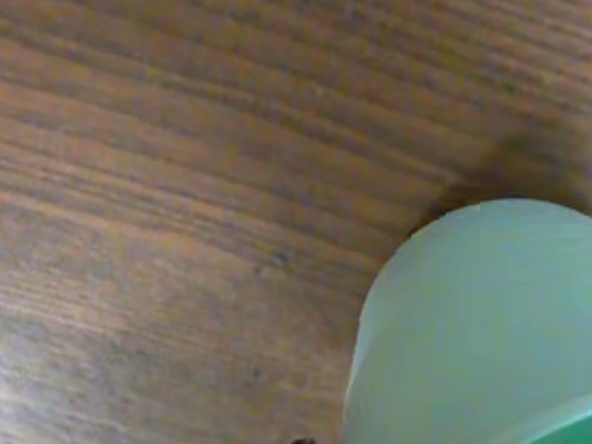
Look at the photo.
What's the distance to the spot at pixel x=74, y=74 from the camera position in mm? approximately 140 millimetres
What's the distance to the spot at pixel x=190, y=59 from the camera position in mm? approximately 137 millimetres
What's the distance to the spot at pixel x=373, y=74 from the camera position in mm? approximately 135 millimetres
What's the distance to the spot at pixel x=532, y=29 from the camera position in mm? approximately 130 millimetres
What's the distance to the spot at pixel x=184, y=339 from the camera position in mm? approximately 152 millimetres
